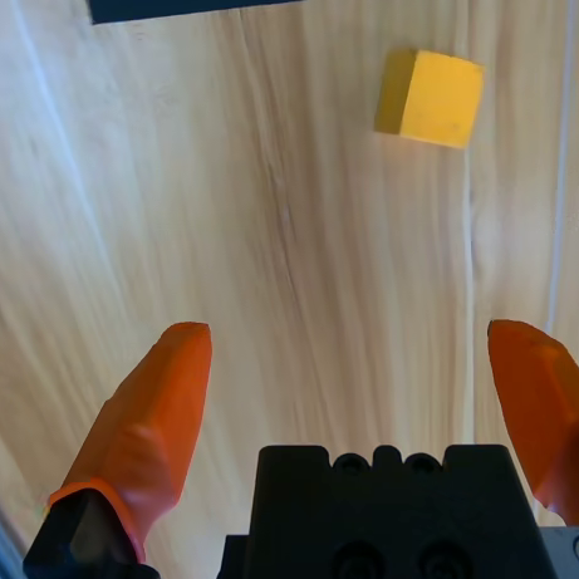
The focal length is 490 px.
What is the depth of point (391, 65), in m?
0.258
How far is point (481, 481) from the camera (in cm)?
7.5
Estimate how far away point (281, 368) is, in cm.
32.3
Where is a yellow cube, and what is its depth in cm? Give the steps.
Pixel: (430, 99)
Edges: (381, 86), (478, 107)
Apparent size = √((478 - 381)² + (107 - 86)²) = 99 px
Real size ≈ 5.3 cm
Depth = focal length · real size / apparent size = 490 · 5.3 / 99 = 26.2 cm
